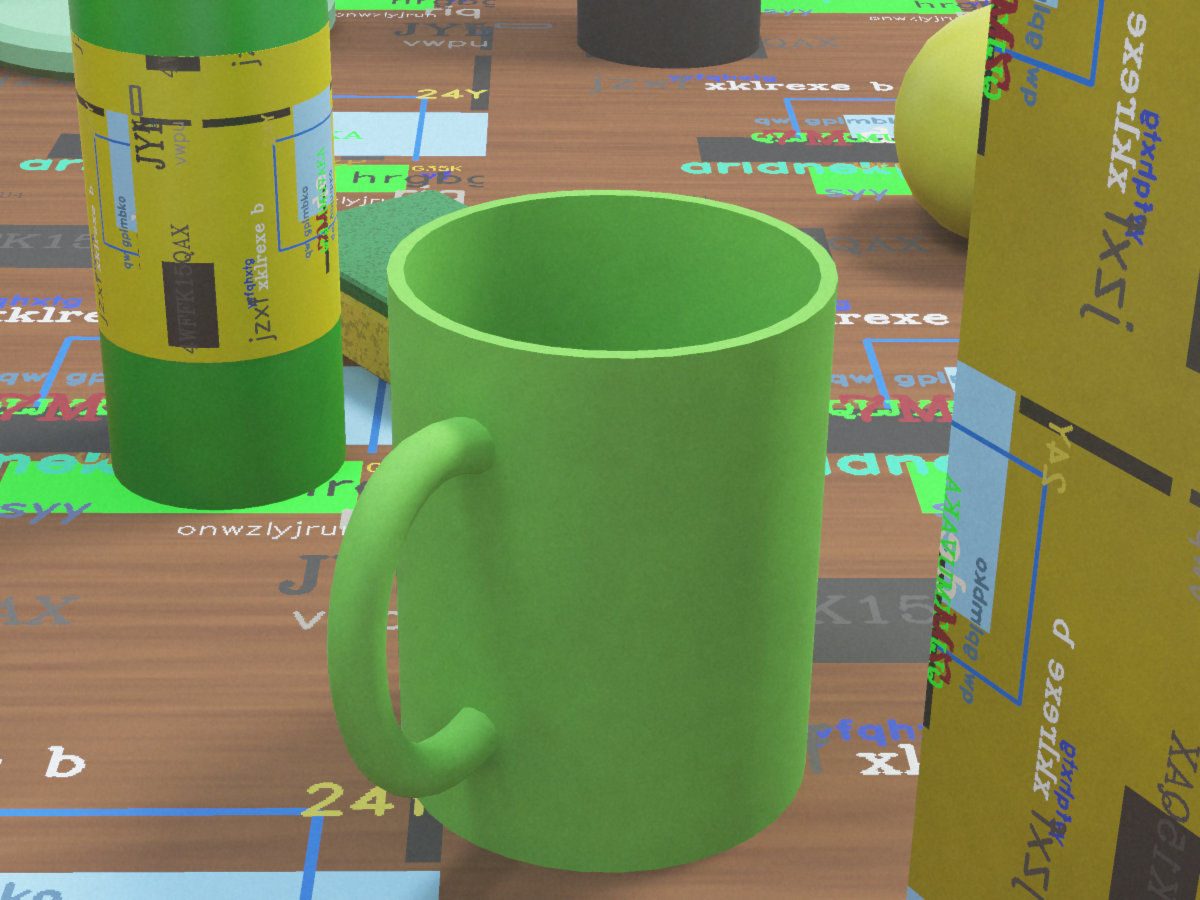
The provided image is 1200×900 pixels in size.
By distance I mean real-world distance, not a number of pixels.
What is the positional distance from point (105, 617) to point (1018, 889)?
22.8 centimetres

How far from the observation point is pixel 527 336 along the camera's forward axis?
0.452m

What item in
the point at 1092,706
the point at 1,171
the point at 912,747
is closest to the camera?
the point at 1092,706

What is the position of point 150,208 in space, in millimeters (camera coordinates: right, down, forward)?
(-104, -56, 512)

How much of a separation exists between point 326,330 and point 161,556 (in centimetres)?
6.9

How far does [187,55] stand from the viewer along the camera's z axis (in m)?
0.495

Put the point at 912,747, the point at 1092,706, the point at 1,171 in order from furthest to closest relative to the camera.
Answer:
1. the point at 1,171
2. the point at 912,747
3. the point at 1092,706

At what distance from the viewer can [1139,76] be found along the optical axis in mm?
300

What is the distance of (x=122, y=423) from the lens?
547 millimetres

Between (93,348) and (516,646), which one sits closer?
(516,646)

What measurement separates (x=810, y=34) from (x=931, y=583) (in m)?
0.464

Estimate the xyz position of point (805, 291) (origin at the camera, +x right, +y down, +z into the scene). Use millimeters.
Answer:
(39, -30, 421)

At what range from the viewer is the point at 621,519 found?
38.5cm

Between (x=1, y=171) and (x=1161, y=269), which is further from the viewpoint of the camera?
(x=1, y=171)

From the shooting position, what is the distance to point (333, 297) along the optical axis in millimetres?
546

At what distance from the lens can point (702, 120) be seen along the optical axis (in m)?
0.827

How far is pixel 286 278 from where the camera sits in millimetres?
527

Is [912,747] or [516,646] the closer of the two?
[516,646]

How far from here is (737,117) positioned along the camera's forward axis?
83.1cm

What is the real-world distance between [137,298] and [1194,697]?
0.293m

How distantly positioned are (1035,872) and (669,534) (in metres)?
0.084

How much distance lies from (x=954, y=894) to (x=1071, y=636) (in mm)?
65

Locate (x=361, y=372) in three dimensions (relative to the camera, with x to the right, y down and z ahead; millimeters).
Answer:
(-67, -22, 621)
